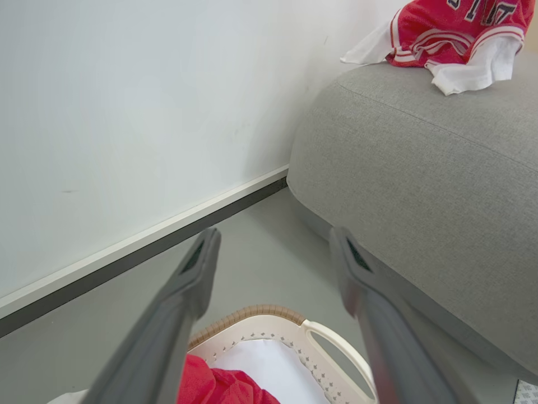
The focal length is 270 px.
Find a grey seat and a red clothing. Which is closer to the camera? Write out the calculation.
Grey seat: at (471, 180), depth: about 32.8 cm
Red clothing: at (440, 28), depth: about 39.1 cm
Comparison: 32.8 < 39.1
Closer: grey seat
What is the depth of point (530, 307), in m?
0.32
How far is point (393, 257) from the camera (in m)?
0.44
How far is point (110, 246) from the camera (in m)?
0.46
